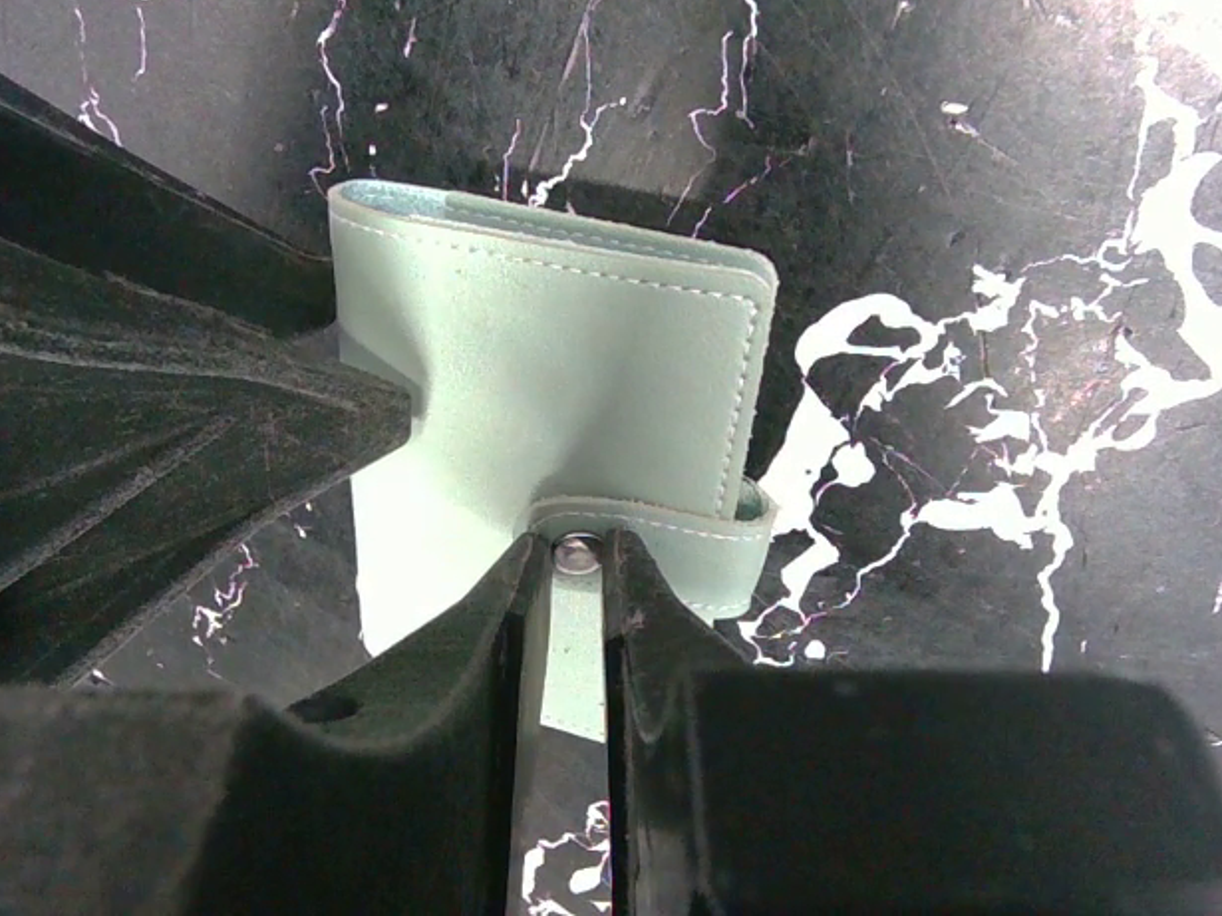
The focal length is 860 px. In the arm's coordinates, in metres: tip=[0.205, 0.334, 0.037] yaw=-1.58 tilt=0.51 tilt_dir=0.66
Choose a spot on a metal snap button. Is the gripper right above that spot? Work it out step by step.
Metal snap button: at (579, 551)
Where the gripper would land: (579, 538)
Gap right in the picture ~ 0.000 m
Gap up in the picture ~ -0.002 m
Picture right, in the arm's axes = (cos(yaw), sin(yaw)) = (cos(-1.58), sin(-1.58)) = (-0.009, -1.000)
Picture up, in the arm's axes = (-sin(yaw), cos(yaw)) = (1.000, -0.009)
Move = gap right * picture right + gap up * picture up = 0.000 * (-0.009, -1.000) + (-0.002) * (1.000, -0.009) = (-0.002, 0.000) m
New position = tip + move = (0.205, 0.334) + (-0.002, 0.000) = (0.203, 0.334) m
Length of the move = sqrt((-0.002)**2 + 0.000**2) = 0.002 m
Lined up (within 0.02 m)? 0.002 < 0.02, so yes
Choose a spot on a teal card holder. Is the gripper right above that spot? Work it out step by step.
Teal card holder: at (549, 388)
Where the gripper would land: (579, 538)
Gap right in the picture ~ -0.005 m
Gap up in the picture ~ 0.028 m
Picture right, in the arm's axes = (cos(yaw), sin(yaw)) = (cos(-1.58), sin(-1.58)) = (-0.009, -1.000)
Picture up, in the arm's axes = (-sin(yaw), cos(yaw)) = (1.000, -0.009)
Move = gap right * picture right + gap up * picture up = -0.005 * (-0.009, -1.000) + 0.028 * (1.000, -0.009) = (0.028, 0.005) m
New position = tip + move = (0.205, 0.334) + (0.028, 0.005) = (0.233, 0.339) m
Length of the move = sqrt(0.028**2 + 0.005**2) = 0.028 m
Lined up (within 0.02 m)? 0.028 >= 0.02, so no
